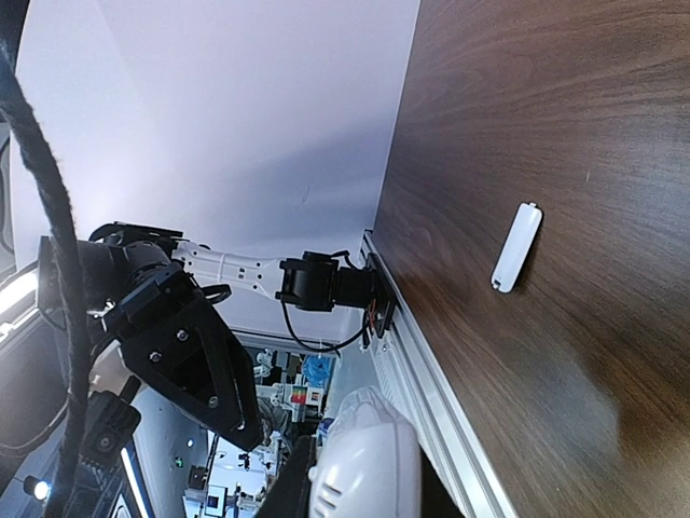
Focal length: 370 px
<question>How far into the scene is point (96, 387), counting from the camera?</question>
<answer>around 192 mm</answer>
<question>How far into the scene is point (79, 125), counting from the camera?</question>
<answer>around 637 mm</answer>
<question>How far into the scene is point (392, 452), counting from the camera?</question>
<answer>around 65 mm</answer>
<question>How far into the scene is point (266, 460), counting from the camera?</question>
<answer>around 3224 mm</answer>
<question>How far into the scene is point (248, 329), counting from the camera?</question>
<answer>around 822 mm</answer>
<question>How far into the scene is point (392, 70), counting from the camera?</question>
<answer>around 661 mm</answer>
